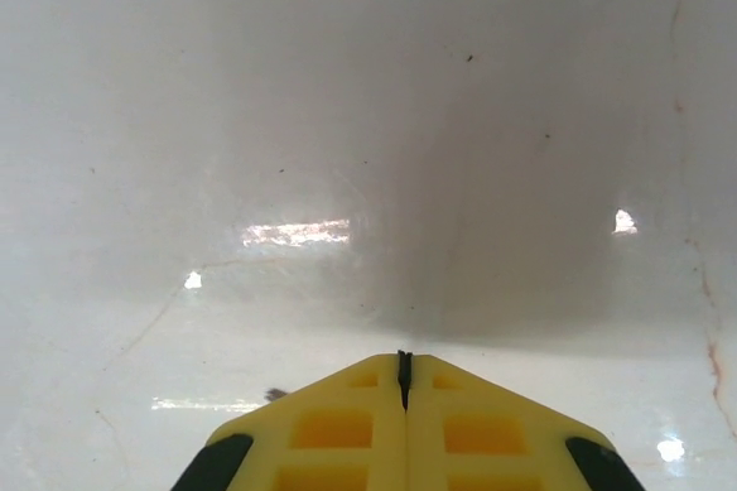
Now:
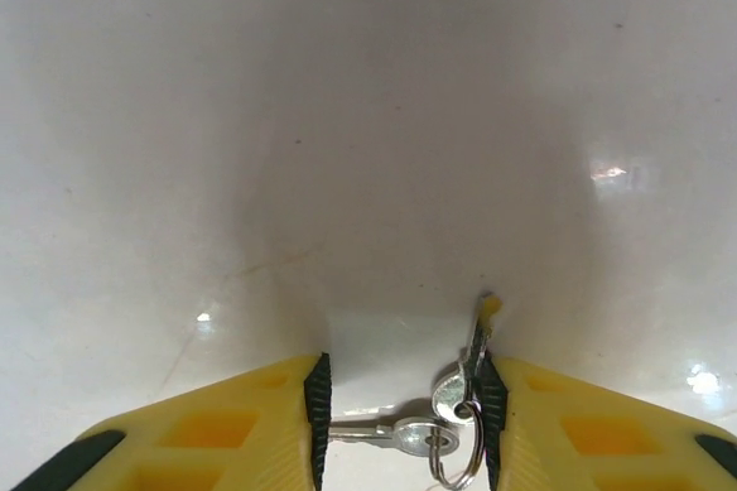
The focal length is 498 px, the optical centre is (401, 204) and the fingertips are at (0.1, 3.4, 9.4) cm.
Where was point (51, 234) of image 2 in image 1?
[71, 200]
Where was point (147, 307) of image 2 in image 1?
[135, 275]
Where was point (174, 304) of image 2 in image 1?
[158, 277]
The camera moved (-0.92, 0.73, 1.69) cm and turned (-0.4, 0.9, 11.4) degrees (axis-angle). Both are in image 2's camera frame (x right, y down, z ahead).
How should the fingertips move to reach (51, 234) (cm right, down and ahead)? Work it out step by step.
Same point in image 1: (71, 200)
Lens distortion: small
Without the rotation = (71, 200) rotated by (0.4, -0.9, -11.4) degrees = (65, 263)
Shift in y = 263 - 234 = 29 px
Pixels from centre = 263 - 204 = 59 px
Depth = (focal length × move down - pixels from centre × move ahead) / shift = (498 × 0.73 - 59 × 1.69) / 29 = (363.54 - 99.71) / 29 = 263.83 / 29 = 9.1 cm
Right of the camera = (x - centre x) × depth / focal length = (51 - 401) × 9.1 / 498 = -6.4 cm
Down from the camera = (y - centre y) × depth / focal length = (234 - 204) × 9.1 / 498 = 0.5 cm
From the fingertips = (right, down, depth) - fingertips = (-6.4, 0.5, 9.1) - (0.1, 3.4, 9.4) = (-6.5, -2.9, -0.3) cm
Between the fingers? no
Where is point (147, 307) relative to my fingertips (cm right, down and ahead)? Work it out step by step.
Same point in image 1: (135, 275)
Lens distortion: small
Without the rotation = (135, 275) rotated by (0.4, -0.9, -11.4) degrees = (144, 324)
Shift in y = 324 - 307 = 17 px
Pixels from centre = 324 - 204 = 120 px
Depth = (focal length × move down - pixels from centre × move ahead) / shift = (498 × 0.73 - 120 × 1.69) / 17 = (363.54 - 202.8) / 17 = 160.74 / 17 = 9.5 cm
Right of the camera = (x - centre x) × depth / focal length = (147 - 401) × 9.5 / 498 = -4.8 cm
Down from the camera = (y - centre y) × depth / focal length = (307 - 204) × 9.5 / 498 = 2.0 cm
From the fingertips = (right, down, depth) - fingertips = (-4.8, 2.0, 9.5) - (0.1, 3.4, 9.4) = (-4.9, -1.4, 0.1) cm
Between the fingers? no
